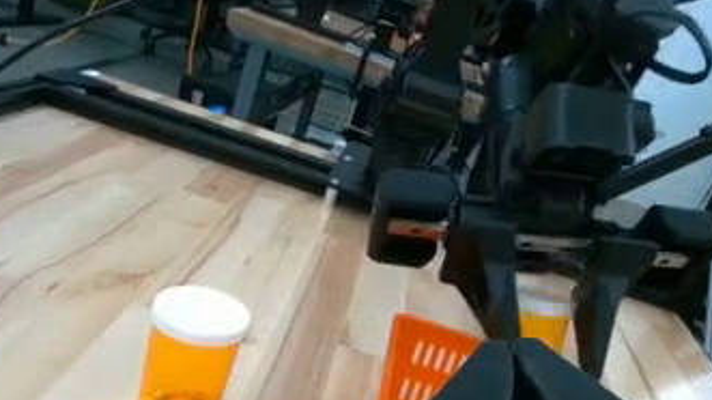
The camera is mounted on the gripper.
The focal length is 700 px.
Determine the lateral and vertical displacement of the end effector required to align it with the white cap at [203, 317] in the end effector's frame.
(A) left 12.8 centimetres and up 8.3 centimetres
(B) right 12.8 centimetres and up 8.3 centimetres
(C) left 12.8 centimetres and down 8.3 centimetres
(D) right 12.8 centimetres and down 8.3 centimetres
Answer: (C) left 12.8 centimetres and down 8.3 centimetres
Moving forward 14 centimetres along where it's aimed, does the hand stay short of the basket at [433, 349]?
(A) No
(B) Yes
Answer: (B) Yes
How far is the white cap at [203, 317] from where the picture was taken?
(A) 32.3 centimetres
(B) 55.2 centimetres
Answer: (A) 32.3 centimetres
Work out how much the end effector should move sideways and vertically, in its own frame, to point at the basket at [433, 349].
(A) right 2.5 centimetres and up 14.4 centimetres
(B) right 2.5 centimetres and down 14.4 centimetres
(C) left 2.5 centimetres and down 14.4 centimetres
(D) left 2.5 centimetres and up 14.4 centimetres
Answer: (C) left 2.5 centimetres and down 14.4 centimetres
